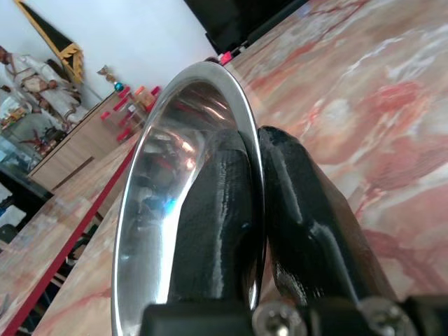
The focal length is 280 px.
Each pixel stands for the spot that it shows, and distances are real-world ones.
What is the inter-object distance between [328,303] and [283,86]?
1.309 ft

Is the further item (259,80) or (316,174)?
(259,80)

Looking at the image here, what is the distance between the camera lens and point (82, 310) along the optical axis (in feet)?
1.044

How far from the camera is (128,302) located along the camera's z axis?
7.09 inches

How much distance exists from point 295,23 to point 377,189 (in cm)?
68.8

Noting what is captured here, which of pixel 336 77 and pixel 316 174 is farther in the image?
pixel 336 77

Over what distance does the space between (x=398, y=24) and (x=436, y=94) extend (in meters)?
0.165

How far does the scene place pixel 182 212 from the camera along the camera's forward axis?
7.1 cm

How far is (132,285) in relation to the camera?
7.37 inches

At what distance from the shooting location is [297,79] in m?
0.404

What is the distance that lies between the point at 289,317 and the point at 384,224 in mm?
113

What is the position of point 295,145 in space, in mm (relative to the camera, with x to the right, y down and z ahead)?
(20, -6, 78)

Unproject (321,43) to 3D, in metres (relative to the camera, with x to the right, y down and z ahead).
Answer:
(0.160, -0.199, 0.458)

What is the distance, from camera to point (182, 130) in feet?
0.605

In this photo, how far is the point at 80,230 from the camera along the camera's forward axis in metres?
0.742

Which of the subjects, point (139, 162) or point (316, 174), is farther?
point (139, 162)

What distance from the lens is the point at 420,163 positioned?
15.9 centimetres
